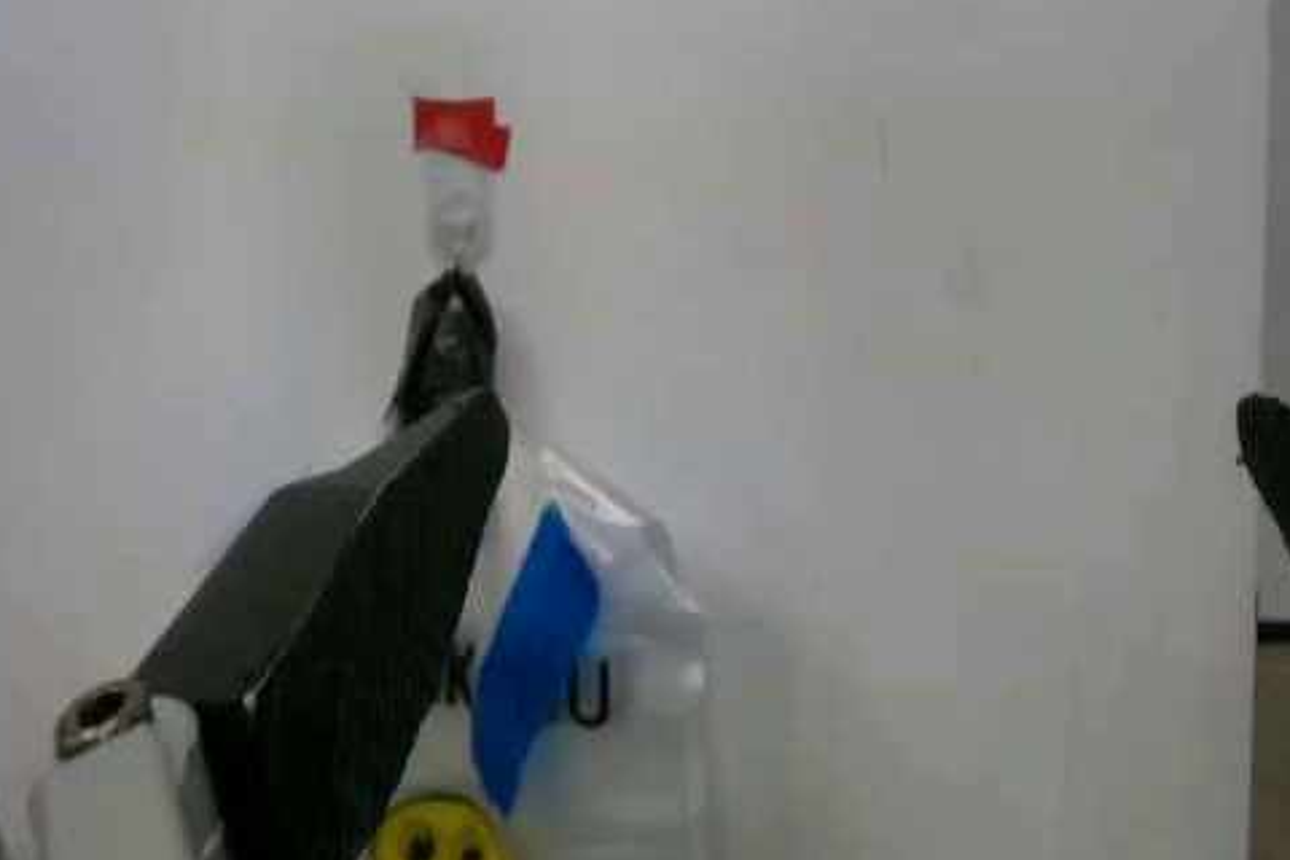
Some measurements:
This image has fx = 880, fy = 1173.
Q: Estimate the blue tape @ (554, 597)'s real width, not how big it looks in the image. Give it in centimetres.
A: About 4.6 centimeters
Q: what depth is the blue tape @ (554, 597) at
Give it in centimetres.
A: About 47.4 centimeters
